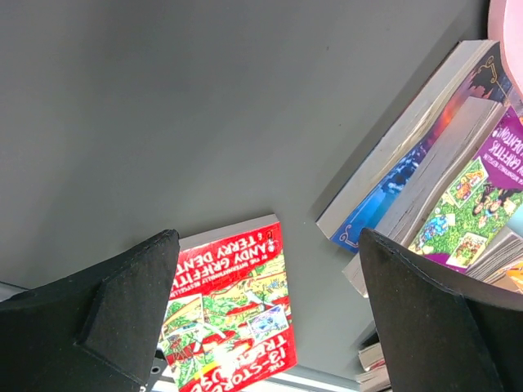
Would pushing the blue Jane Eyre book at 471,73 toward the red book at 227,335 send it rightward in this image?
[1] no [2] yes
[1] no
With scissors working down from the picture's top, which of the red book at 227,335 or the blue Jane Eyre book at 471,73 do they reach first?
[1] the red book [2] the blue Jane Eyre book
[2] the blue Jane Eyre book
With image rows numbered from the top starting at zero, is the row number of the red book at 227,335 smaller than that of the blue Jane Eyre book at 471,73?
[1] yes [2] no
[2] no
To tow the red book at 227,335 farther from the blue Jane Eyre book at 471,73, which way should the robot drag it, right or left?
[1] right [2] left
[2] left
